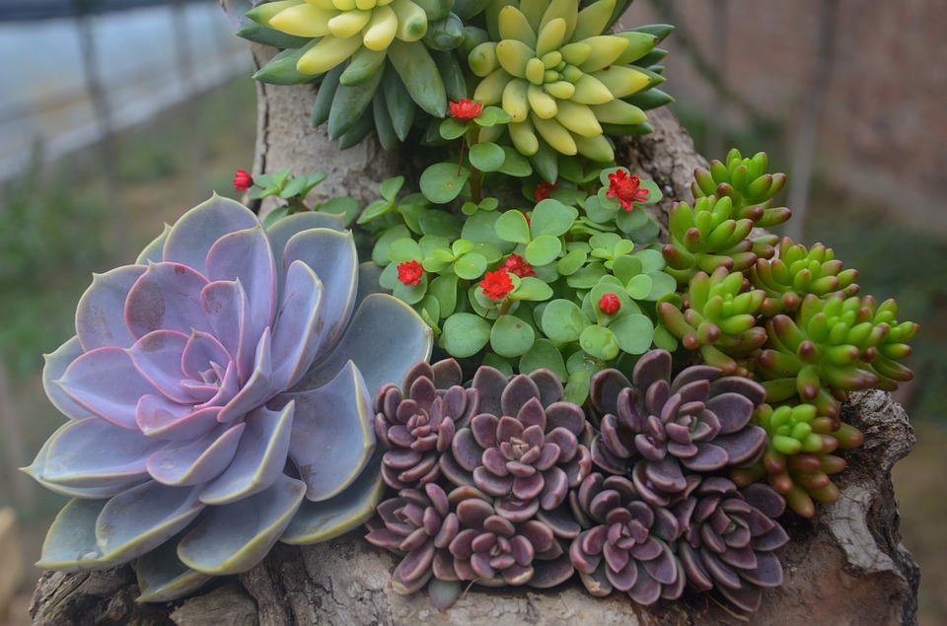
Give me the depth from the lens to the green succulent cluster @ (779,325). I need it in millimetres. 334 millimetres
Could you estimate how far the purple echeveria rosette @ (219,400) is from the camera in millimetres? 335 millimetres
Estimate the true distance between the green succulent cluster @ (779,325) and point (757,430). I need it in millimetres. 37 millimetres
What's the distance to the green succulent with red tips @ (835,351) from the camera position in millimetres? 321 millimetres
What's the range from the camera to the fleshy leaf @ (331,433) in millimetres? 343 millimetres
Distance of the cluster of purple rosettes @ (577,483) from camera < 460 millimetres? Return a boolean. true
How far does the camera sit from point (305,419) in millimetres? 350 millimetres
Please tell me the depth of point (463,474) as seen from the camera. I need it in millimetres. 328 millimetres
